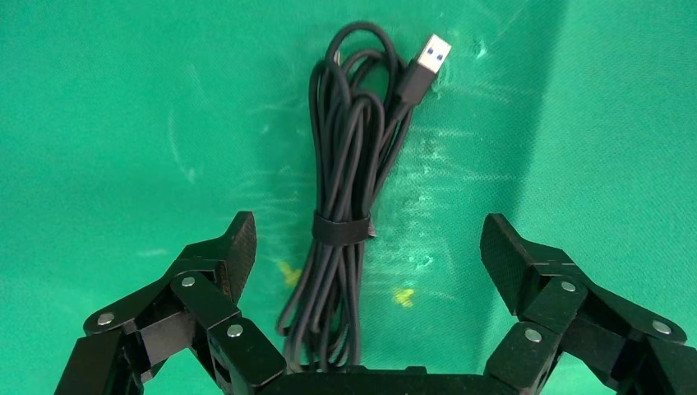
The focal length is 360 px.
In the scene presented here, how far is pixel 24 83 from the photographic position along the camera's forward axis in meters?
0.168

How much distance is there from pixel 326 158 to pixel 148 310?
82 millimetres

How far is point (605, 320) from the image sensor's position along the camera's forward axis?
9.8cm

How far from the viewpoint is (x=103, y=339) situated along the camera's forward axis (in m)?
0.084

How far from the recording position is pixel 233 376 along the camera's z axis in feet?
0.253

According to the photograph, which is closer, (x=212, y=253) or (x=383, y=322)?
(x=212, y=253)

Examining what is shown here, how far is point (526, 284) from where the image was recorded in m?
0.120

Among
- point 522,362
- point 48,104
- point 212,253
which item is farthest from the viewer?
point 48,104

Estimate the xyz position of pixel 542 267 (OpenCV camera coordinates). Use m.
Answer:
(0.062, 0.021, 0.114)

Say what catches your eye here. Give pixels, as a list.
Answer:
- data cable (350, 198)

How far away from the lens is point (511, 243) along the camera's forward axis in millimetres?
128

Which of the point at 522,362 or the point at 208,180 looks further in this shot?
the point at 208,180

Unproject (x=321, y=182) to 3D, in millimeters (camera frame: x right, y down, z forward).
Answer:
(-11, -8, 149)

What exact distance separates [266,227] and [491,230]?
10.1 cm

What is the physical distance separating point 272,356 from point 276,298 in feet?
0.352

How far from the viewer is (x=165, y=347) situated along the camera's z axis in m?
0.102

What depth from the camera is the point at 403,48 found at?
14.6 cm

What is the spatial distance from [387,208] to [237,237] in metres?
0.067
